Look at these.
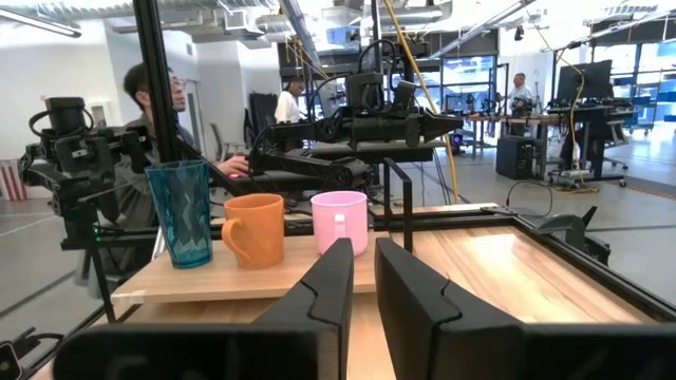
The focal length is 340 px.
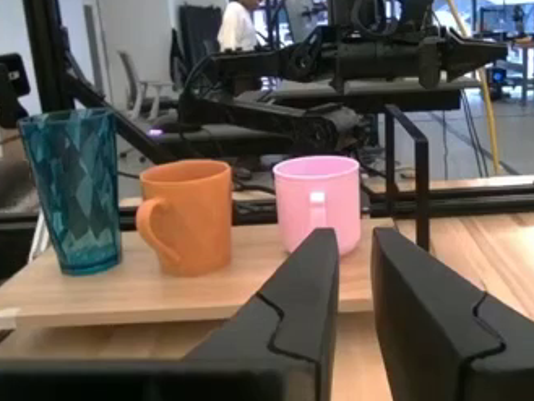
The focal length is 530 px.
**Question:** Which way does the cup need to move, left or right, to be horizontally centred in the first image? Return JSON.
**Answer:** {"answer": "right"}

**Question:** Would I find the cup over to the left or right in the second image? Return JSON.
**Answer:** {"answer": "left"}

